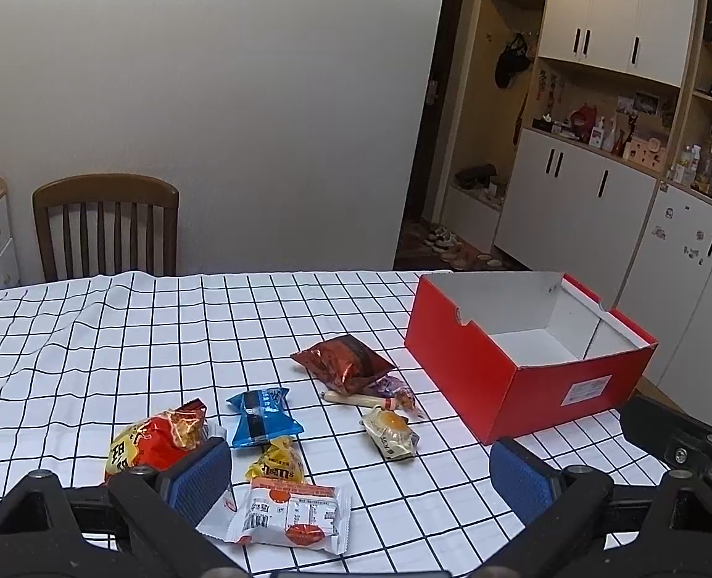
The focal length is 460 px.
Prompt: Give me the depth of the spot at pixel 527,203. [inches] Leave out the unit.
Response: 101

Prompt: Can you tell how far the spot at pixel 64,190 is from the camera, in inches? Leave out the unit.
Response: 42

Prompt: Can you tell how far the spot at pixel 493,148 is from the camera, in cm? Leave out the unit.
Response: 322

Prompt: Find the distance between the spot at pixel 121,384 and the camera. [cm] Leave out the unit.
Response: 47

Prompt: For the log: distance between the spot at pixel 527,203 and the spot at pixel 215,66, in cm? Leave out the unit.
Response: 199

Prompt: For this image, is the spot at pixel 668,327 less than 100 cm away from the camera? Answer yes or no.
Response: No

